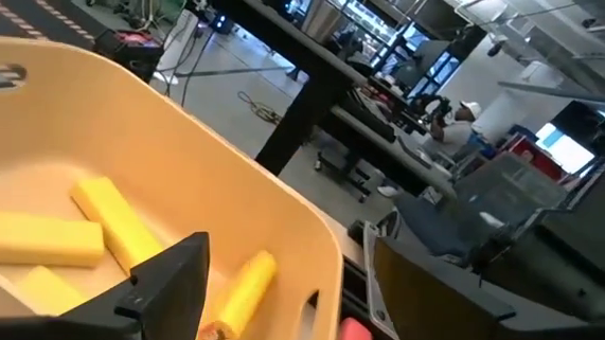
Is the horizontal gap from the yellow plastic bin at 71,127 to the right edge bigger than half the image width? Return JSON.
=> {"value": "yes"}
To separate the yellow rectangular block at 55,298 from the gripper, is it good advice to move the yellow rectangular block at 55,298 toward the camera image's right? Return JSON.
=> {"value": "no"}
